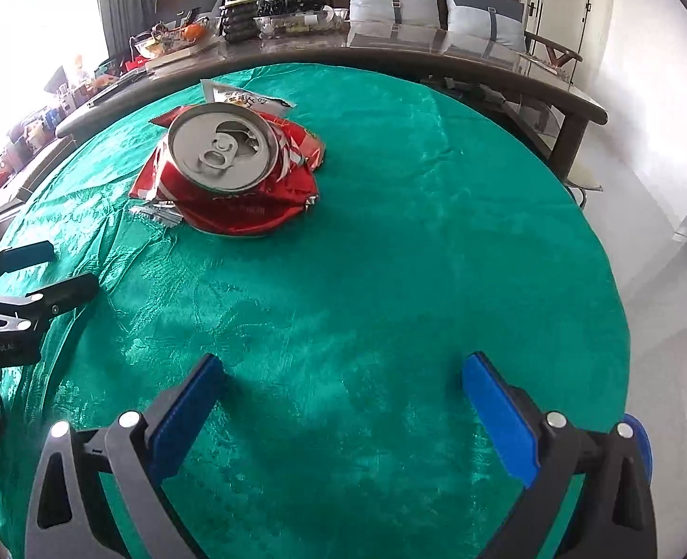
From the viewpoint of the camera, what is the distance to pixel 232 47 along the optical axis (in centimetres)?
47.3

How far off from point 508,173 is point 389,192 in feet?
0.364

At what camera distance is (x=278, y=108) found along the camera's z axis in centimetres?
20.9

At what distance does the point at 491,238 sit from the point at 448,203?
0.036 meters

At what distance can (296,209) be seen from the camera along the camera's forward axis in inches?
5.94

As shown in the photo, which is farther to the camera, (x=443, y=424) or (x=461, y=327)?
(x=461, y=327)

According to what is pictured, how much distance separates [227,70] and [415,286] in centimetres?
48.7

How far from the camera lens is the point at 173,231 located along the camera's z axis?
157mm

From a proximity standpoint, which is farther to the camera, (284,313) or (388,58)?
(388,58)

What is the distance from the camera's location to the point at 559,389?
100mm

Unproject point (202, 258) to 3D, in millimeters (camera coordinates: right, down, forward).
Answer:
(-77, -12, 145)

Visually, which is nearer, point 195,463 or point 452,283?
point 195,463

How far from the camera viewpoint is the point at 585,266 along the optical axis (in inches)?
5.63

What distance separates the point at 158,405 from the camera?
69mm

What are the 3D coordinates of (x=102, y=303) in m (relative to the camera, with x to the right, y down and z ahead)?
(-0.141, 0.014, 0.126)

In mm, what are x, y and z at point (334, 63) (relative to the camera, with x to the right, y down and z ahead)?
(-14, -344, 370)

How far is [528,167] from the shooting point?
20.6cm

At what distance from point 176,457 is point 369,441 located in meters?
0.067

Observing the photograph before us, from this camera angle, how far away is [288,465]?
88 millimetres

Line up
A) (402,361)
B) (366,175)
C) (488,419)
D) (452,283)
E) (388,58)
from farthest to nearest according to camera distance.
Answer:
(388,58), (366,175), (452,283), (402,361), (488,419)

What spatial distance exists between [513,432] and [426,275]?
8.6 cm

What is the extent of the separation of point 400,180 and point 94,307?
21.1cm

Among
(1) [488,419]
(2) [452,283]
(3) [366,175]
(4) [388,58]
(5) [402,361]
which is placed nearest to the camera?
(1) [488,419]
